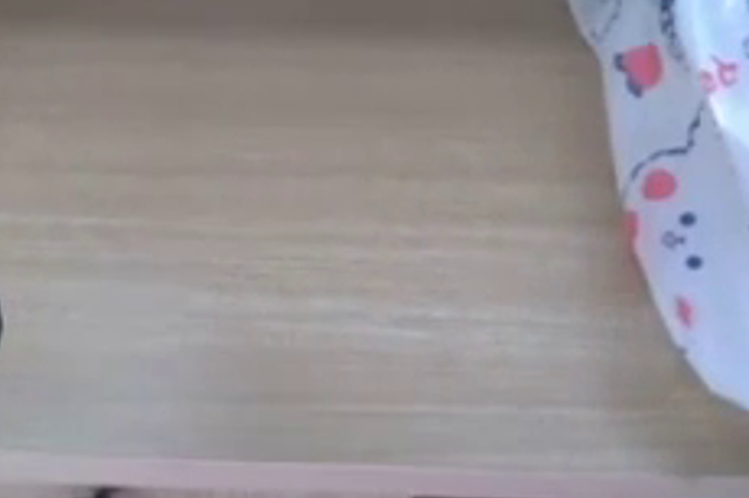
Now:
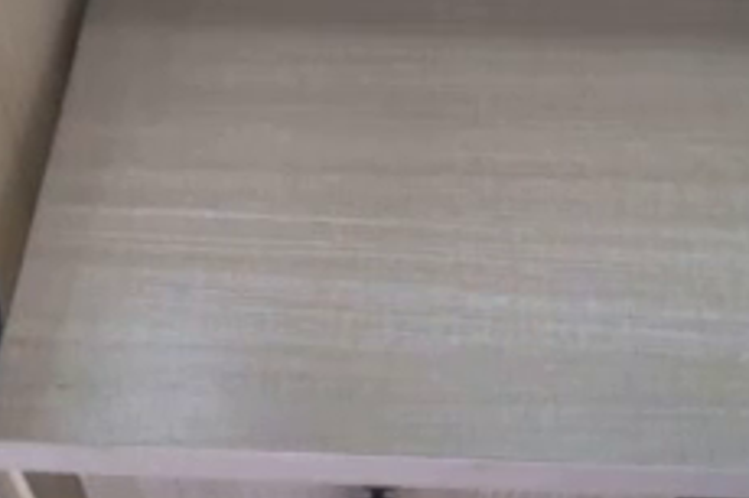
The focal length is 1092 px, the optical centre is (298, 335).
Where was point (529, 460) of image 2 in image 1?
[230, 458]
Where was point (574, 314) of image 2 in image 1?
[299, 312]
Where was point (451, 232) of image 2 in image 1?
[188, 231]
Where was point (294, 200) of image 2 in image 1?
[38, 200]
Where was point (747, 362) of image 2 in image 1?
[465, 359]
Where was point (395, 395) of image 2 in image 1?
[107, 394]
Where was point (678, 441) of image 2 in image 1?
[383, 438]
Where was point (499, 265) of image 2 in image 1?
[232, 263]
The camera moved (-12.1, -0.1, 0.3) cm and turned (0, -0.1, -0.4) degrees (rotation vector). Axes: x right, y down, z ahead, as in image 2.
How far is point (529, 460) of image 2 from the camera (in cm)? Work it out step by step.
Same point in image 1: (230, 458)
Lens distortion: small
Corrected for the turn = (230, 458) rotated by (0, 0.1, 0.4) degrees = (231, 458)
Parallax in x = 231 - 529 = -298 px
Pixels from centre = 231 - 298 = -67 px
Depth = (focal length × move right - pixels from centre × move ahead) / parallax = (1092 × (-12.1) - (-67) × 0.3) / (-298) = (-13213.2 - (-20.1)) / (-298) = -13193.1 / (-298) = 44.3 cm
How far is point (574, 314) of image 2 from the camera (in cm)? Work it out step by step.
Same point in image 1: (299, 312)
Lens distortion: small
Corrected for the turn = (299, 312) rotated by (0, 0.1, 0.4) degrees = (301, 312)
Parallax in x = 301 - 574 = -273 px
Pixels from centre = 301 - 298 = 3 px
Depth = (focal length × move right - pixels from centre × move ahead) / parallax = (1092 × (-12.1) - 3 × 0.3) / (-273) = (-13213.2 - 0.9) / (-273) = -13214.1 / (-273) = 48.4 cm
